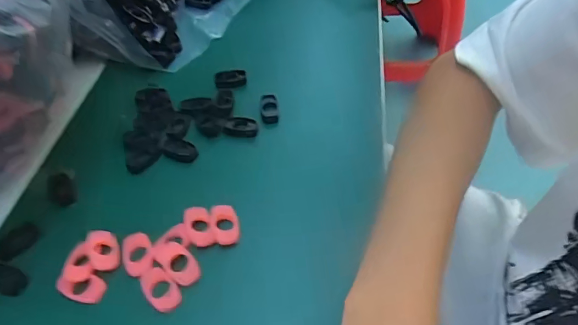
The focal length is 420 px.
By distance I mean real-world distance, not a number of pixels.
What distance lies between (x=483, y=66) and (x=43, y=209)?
1.137 ft

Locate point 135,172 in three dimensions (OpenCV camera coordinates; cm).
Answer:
(-12.8, 0.8, 35.1)

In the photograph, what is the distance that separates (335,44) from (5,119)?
1.621 ft

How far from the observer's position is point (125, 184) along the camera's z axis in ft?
1.15

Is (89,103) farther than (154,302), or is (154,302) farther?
(89,103)

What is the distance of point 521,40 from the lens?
0.27 m

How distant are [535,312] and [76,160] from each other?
1.280 ft

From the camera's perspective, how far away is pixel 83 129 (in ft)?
1.15

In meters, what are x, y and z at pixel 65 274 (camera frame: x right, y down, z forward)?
(-0.150, 0.075, 0.280)

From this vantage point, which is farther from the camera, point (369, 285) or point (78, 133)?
point (78, 133)

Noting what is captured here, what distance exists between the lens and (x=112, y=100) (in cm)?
36.2

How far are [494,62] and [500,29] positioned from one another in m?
0.03

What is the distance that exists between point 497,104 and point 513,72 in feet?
0.14

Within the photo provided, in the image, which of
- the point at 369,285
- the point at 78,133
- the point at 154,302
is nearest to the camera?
the point at 369,285

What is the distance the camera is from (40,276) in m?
0.29

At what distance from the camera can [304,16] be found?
1.884 feet

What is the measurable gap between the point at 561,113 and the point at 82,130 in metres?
0.36

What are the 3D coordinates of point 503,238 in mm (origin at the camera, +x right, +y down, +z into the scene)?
(226, 80, 441)

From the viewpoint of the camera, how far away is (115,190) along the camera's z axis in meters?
0.35

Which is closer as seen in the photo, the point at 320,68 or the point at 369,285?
the point at 369,285

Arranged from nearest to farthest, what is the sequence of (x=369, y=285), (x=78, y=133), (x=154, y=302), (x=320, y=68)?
(x=369, y=285) → (x=154, y=302) → (x=78, y=133) → (x=320, y=68)

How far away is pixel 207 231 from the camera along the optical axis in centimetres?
29.9

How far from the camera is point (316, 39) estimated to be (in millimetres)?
635
